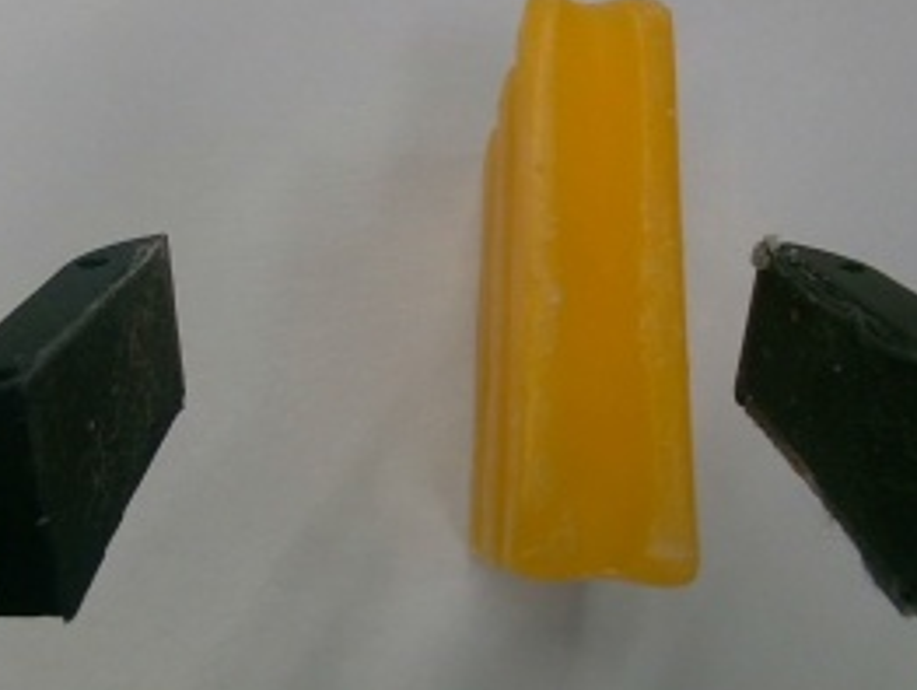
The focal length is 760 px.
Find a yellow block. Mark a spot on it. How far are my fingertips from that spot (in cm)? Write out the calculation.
Where the fingertips would meet: pixel (446, 268), depth ≈ 10.8 cm
Yellow block: pixel (586, 499), depth ≈ 12.4 cm
Forward = object depth - fingertip depth = 12.4 - 10.8 = 1.6 cm
Right of the fingertips ≈ 2.4 cm
Down from the fingertips ≈ 3.7 cm
Total distance = sqrt(forward^2 + right^2 + down^2) = sqrt(1.6^2 + 2.4^2 + 3.7^2) = 4.7 cm
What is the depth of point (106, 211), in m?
0.204
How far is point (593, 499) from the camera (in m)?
0.124
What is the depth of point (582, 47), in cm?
14.8
